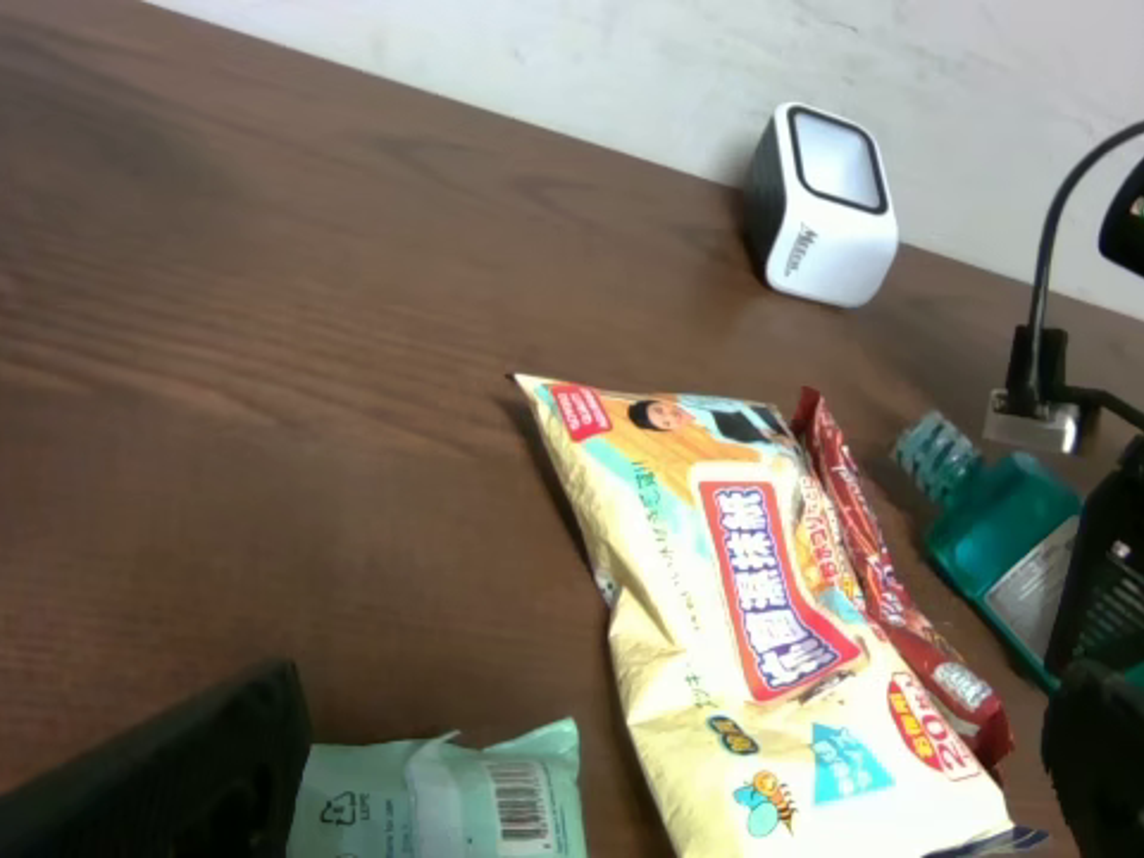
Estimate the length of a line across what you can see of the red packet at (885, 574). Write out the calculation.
True size ≈ 16.0 cm
Edge pixels: (793, 417), (996, 763)
Size in pixels = √((996 − 793)² + (763 − 417)²) = 401 px
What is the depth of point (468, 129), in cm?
50.8
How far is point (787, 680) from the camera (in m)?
0.256
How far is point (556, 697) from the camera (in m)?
0.251
